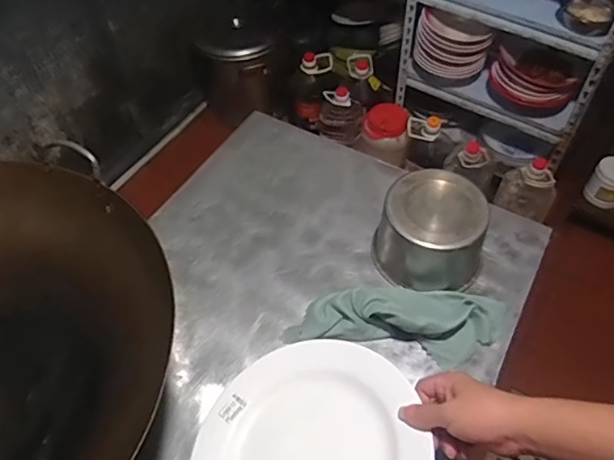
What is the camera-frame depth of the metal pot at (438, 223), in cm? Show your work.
Opposite edges: (431, 169), (431, 290)
True size parallel to the image plane ≈ 18.5 cm
Size in pixels = 290 − 169 = 121 px
Focal length ≈ 520 px
Distance from the camera = focal length × true size / size in pixels = 520 × 18.5 / 121 = 79.5 cm
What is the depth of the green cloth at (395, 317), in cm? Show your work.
Opposite edges: (308, 306), (499, 336)
True size parallel to the image plane ≈ 27.5 cm
Size in pixels = √((499 − 308)² + (336 − 306)²) = 193 px
Distance from the camera = focal length × true size / size in pixels = 520 × 27.5 / 193 = 74.1 cm
